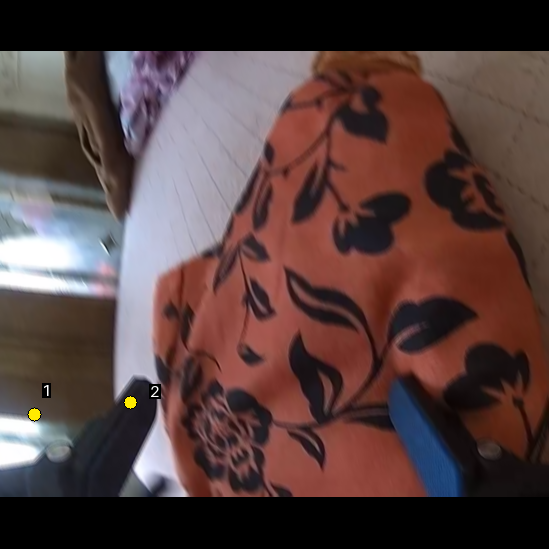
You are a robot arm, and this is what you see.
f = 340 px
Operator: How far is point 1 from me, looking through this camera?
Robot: 76.2 centimeters
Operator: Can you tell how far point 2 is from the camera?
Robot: 8.8 centimeters
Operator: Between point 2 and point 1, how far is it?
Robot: 101.4 centimeters
